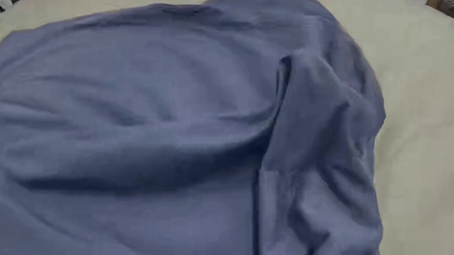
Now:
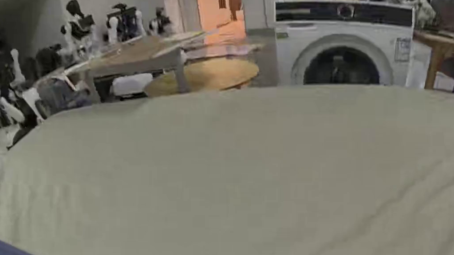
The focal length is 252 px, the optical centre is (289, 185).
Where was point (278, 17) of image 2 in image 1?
out of view
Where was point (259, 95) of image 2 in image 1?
out of view
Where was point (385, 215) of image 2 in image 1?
[383, 24]
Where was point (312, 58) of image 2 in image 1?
out of view
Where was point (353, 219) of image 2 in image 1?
[358, 17]
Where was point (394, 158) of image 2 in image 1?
[391, 11]
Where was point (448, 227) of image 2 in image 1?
[435, 47]
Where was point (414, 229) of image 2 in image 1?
[407, 36]
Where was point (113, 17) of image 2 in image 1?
out of view
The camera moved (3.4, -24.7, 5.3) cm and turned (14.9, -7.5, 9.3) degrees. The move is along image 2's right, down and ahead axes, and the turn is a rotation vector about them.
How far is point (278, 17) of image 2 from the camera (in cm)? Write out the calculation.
Same point in image 1: out of view, so can't triangulate
Depth ≈ 89.2 cm
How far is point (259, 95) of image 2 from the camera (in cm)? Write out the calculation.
Same point in image 1: out of view, so can't triangulate
Depth ≈ 74.6 cm
